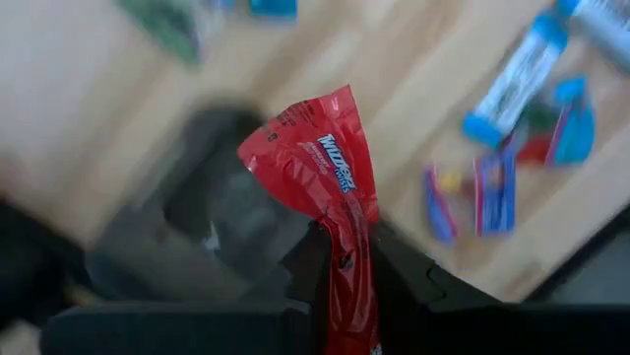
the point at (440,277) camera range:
6.7 cm
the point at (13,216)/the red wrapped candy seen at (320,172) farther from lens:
The point at (13,216)
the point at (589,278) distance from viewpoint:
31.2 cm
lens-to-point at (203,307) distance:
3.5 cm
